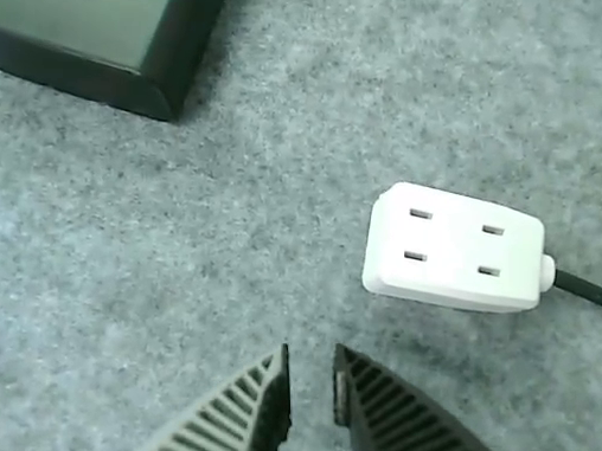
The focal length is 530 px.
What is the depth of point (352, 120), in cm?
17.8
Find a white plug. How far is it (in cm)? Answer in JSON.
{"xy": [443, 249], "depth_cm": 14.7}
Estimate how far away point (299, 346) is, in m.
0.161
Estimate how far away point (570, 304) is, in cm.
16.9
